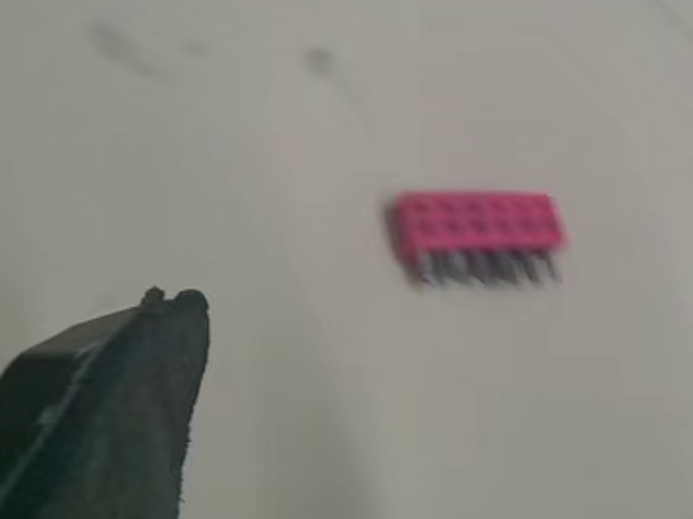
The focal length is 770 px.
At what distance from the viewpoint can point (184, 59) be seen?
0.183m

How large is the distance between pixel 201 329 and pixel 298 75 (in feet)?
0.347

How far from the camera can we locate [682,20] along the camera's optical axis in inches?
10.89

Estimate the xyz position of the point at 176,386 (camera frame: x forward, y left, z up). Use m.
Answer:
(0.092, 0.019, -0.014)

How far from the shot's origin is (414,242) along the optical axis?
18.1cm

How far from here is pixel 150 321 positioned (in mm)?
86

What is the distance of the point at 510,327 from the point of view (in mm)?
184

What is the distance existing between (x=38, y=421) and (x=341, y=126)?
13.7 cm

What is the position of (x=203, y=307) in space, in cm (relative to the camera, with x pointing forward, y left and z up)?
(10.5, 1.8, -0.6)

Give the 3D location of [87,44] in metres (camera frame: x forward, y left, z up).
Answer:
(0.175, 0.056, 0.047)

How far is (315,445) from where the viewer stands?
0.155 metres

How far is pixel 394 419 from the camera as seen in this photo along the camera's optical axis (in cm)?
16.4

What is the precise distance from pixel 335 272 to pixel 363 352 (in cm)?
1.9

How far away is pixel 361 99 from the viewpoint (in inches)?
7.78

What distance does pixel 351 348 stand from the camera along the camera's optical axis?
16.7 cm
